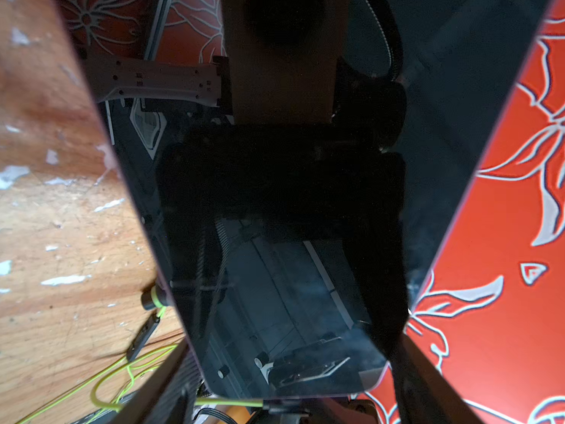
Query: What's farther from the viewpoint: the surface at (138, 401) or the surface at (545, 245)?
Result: the surface at (545, 245)
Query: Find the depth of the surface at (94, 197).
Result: approx. 10.2 cm
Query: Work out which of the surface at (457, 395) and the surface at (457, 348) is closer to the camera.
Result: the surface at (457, 395)
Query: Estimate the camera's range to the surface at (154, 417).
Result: approx. 7.0 cm
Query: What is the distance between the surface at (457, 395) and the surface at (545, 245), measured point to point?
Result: approx. 56.8 cm
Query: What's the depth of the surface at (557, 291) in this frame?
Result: approx. 43.2 cm
